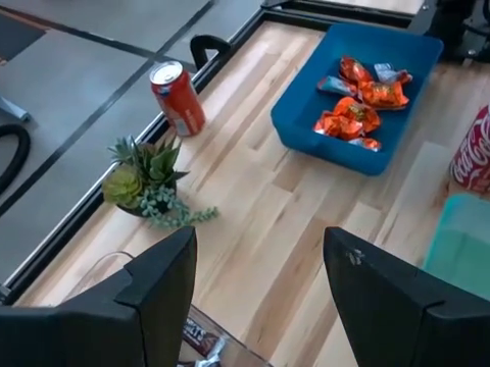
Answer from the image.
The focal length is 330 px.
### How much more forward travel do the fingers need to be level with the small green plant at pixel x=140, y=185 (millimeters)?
349

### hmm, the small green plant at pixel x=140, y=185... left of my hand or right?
left

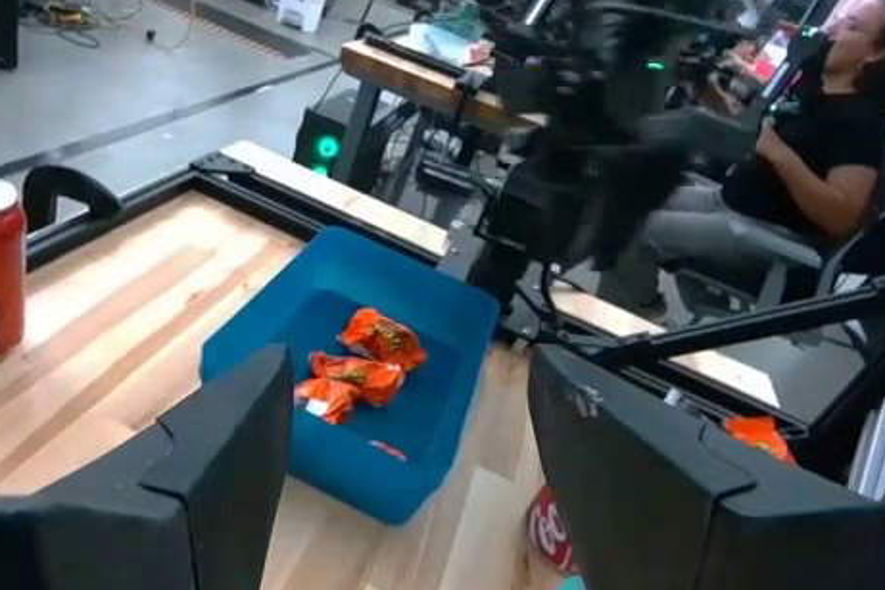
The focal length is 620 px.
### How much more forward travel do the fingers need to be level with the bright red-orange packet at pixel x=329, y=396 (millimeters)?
314

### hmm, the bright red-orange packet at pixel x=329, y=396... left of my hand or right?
left

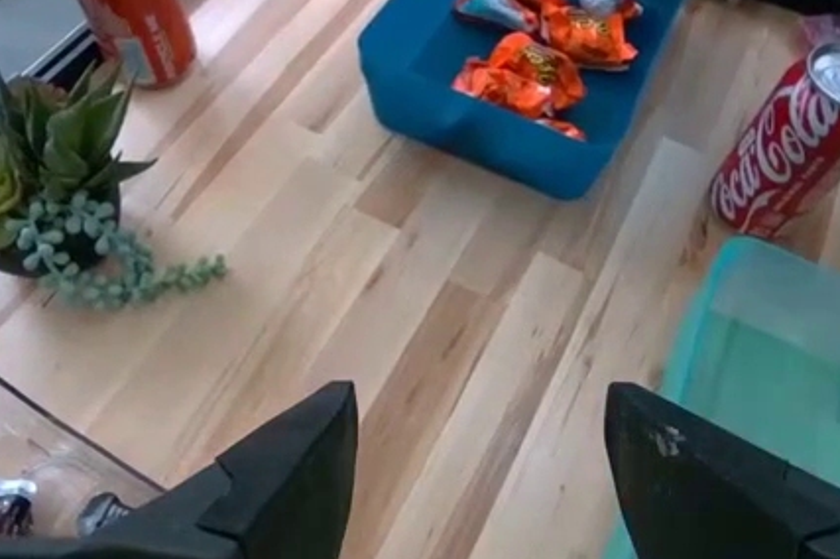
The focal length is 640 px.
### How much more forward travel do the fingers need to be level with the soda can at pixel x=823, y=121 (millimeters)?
267

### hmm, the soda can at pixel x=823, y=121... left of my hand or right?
right

